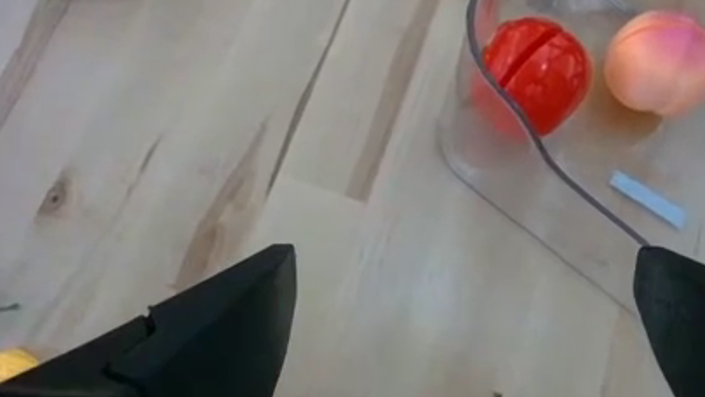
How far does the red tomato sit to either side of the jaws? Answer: right by 0.041 meters
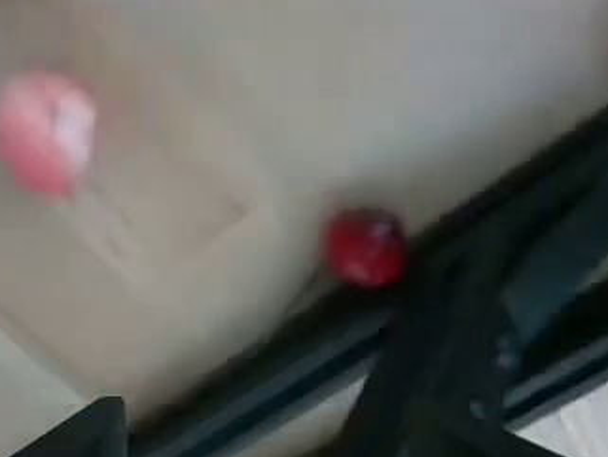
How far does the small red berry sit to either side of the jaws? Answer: right by 0.027 meters
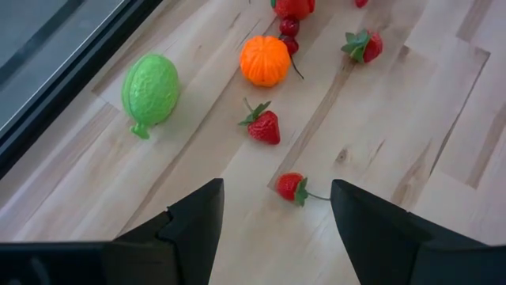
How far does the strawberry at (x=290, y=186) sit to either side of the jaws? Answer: right by 0.022 meters
